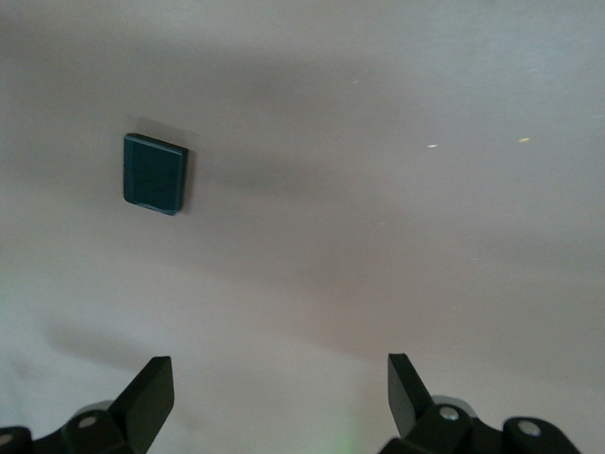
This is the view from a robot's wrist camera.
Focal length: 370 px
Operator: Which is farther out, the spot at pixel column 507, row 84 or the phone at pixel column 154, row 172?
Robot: the phone at pixel column 154, row 172
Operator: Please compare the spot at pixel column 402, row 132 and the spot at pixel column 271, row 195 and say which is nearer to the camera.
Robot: the spot at pixel column 402, row 132
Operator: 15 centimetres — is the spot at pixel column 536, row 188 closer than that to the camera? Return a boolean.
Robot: false
